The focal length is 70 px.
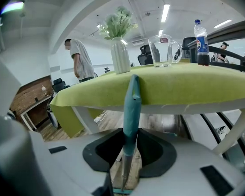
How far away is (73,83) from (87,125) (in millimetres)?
3327

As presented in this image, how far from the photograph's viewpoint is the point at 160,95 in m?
0.062

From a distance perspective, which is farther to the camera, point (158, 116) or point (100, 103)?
point (158, 116)

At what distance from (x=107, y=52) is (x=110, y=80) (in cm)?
555.1

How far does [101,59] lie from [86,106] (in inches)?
191.43

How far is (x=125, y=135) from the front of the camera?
9.3 centimetres

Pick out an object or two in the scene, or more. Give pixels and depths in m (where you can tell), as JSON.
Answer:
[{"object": "teal bar", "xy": [122, 191]}, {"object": "teal handle", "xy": [131, 109], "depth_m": 0.081}]

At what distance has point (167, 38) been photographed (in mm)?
123

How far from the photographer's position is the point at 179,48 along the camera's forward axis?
0.138 metres

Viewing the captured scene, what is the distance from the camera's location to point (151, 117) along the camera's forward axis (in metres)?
0.985

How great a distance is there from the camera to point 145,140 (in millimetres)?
74

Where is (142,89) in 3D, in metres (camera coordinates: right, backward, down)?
(0.026, -0.083, -0.011)

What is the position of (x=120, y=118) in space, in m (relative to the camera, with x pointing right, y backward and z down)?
(-0.035, -1.153, 0.366)

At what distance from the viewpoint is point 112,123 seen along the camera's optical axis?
109.6 cm

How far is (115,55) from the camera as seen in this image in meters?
0.197

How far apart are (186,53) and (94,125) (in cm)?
137.4

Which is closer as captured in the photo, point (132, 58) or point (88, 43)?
point (88, 43)

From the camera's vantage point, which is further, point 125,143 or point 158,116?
point 158,116
